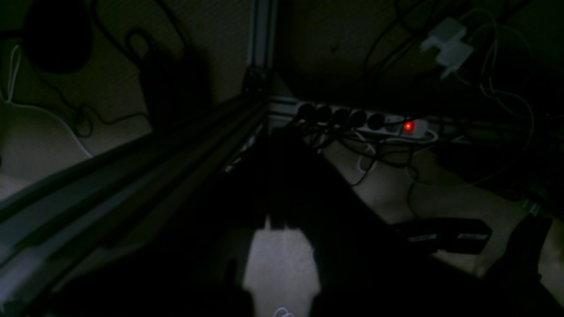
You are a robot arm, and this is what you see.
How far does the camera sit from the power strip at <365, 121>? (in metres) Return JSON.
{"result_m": 0.315}
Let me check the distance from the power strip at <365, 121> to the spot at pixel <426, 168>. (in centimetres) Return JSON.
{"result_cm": 11.3}
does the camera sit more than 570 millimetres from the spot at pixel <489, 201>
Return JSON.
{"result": false}
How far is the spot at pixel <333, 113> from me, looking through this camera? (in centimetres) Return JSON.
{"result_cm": 31.5}
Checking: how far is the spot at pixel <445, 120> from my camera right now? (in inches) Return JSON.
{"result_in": 12.3}
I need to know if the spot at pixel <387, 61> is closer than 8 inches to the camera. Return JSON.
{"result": false}
